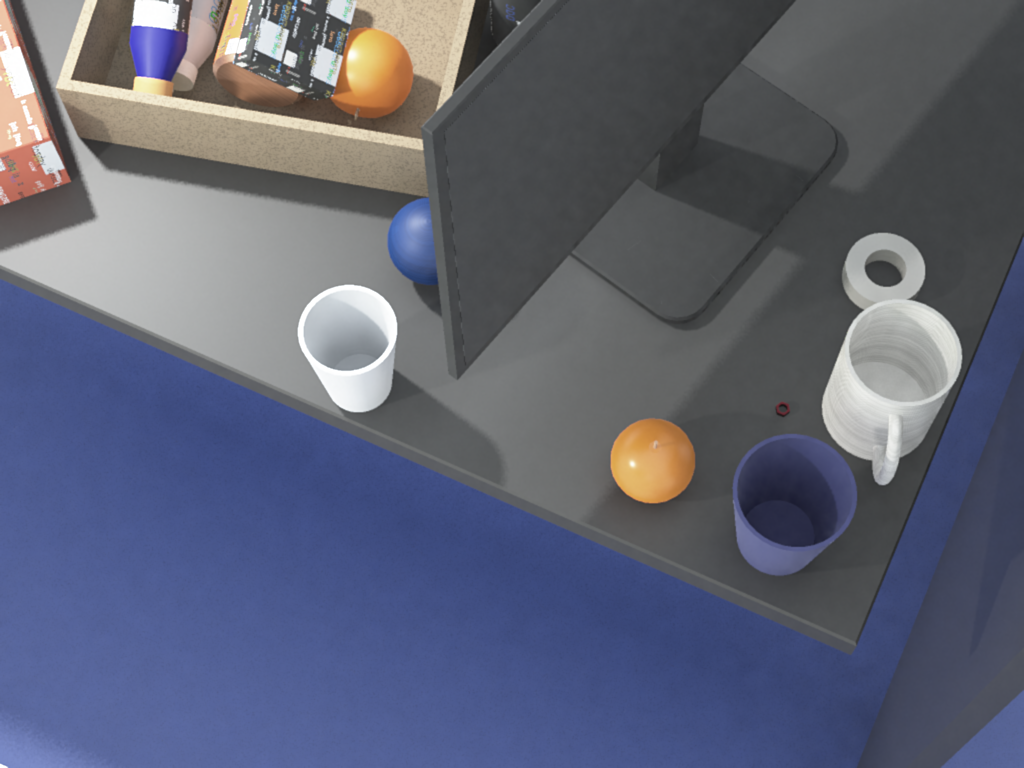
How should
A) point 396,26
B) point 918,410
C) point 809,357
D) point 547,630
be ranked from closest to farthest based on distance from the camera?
point 918,410 < point 809,357 < point 396,26 < point 547,630

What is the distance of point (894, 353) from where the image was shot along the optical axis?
1.389 m

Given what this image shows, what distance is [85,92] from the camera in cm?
142.5

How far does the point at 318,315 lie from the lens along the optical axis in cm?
134.5

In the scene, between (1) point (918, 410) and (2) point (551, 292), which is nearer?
(1) point (918, 410)

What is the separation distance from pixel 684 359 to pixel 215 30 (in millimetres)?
464

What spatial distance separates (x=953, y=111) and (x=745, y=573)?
428mm

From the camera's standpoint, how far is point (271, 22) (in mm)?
1393

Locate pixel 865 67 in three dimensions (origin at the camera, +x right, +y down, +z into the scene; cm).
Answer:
(28.8, -25.8, 151.2)

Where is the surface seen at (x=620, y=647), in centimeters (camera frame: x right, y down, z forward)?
(12.0, 29.1, 205.2)

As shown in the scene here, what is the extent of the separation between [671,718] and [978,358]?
56.5 centimetres

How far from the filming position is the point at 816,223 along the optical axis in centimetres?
145.9

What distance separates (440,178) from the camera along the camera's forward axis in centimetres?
103.3

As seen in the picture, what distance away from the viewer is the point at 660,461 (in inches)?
52.21

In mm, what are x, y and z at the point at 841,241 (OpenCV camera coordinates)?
(258, -111, 1452)

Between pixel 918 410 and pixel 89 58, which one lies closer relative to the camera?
pixel 918 410

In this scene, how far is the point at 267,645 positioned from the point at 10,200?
0.741 m

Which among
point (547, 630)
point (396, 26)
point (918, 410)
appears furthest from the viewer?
point (547, 630)

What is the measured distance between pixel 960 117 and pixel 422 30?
1.450ft

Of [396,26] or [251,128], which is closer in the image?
[251,128]

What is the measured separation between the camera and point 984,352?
218.1 centimetres

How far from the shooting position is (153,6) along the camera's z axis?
143.4 centimetres

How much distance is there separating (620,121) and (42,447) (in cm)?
112.7
